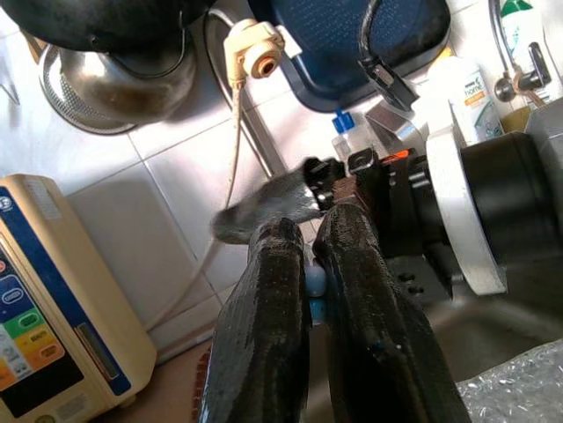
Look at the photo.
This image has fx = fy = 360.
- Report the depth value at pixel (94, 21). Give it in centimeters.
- 38.2 centimeters
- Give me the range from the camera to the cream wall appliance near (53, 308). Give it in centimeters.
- 36.7 centimeters
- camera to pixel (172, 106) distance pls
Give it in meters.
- 0.496 meters
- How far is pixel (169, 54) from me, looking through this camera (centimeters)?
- 44.7 centimeters
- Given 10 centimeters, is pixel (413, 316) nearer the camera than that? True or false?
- true
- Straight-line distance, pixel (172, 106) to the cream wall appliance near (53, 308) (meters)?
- 0.294 meters
